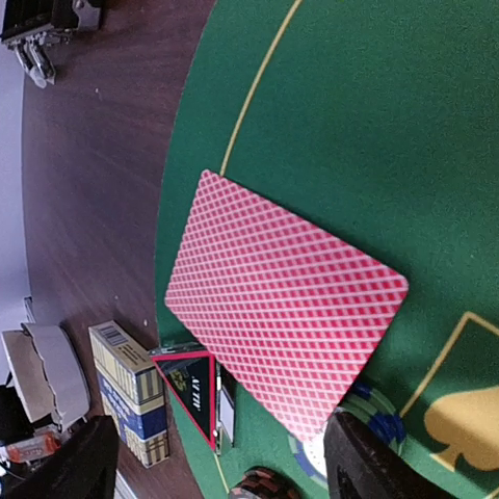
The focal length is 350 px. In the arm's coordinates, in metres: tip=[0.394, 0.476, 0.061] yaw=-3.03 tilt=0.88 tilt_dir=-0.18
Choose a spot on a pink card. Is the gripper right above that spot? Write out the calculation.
Pink card: pixel (292, 309)
Going straight down, the gripper lands at: (277, 402)
Error right in the picture ≈ -0.001 m
Error up in the picture ≈ 0.031 m
Picture right, in the arm's axes = (cos(yaw), sin(yaw)) = (cos(-3.03), sin(-3.03)) = (-0.994, -0.111)
Picture up, in the arm's axes = (-sin(yaw), cos(yaw)) = (0.111, -0.994)
Move = error right × picture right + error up × picture up = -0.001 × (-0.994, -0.111) + 0.031 × (0.111, -0.994) = (0.004, -0.031) m
Goal = tip + move = (0.394, 0.476) + (0.004, -0.031) = (0.398, 0.445) m
Length of the move = √(0.004² + (-0.031)²) = 0.031 m
Lined up (within 0.02 m)? 0.031 ≥ 0.02, so no
